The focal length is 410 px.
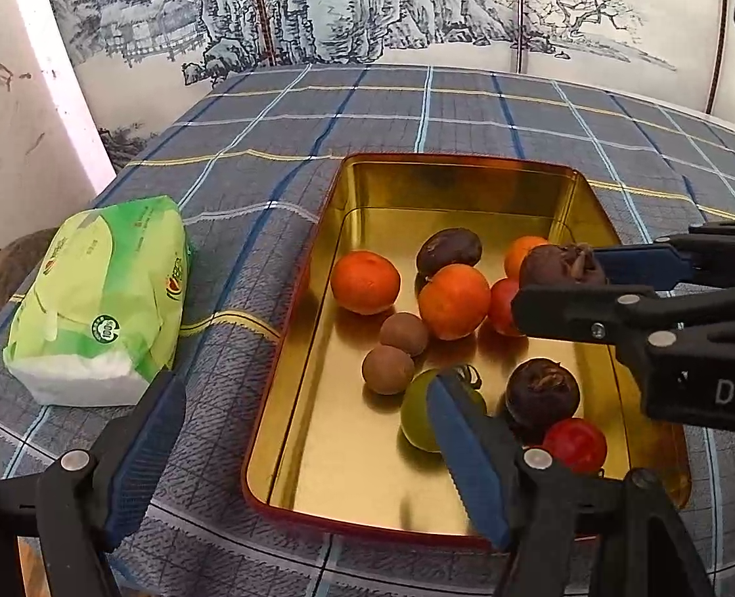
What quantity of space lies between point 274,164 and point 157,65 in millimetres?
596

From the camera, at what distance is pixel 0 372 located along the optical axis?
0.661ft

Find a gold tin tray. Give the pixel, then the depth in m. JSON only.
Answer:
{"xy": [441, 194], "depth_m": 0.287}

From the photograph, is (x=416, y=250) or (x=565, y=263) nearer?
(x=565, y=263)

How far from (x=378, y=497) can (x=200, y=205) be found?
0.275 metres

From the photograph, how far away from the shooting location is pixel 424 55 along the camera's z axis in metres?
0.674

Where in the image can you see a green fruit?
(420,407)

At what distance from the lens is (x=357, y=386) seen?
207 mm

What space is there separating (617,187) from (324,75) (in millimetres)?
468

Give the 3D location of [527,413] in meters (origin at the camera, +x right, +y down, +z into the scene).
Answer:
(0.075, 0.054, 0.173)

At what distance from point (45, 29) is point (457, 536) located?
3.659 feet

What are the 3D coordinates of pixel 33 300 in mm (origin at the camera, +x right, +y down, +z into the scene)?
(-187, 5, 172)

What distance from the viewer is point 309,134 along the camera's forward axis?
1.364ft

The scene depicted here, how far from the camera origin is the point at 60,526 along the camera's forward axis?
0.154 ft

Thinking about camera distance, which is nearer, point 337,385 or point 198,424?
point 198,424

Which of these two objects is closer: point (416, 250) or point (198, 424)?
point (198, 424)

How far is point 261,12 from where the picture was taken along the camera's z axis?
607 millimetres

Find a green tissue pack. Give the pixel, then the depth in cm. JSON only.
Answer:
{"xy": [100, 305], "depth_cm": 17.9}

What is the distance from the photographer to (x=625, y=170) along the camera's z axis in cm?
35.3

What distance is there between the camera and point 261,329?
210mm
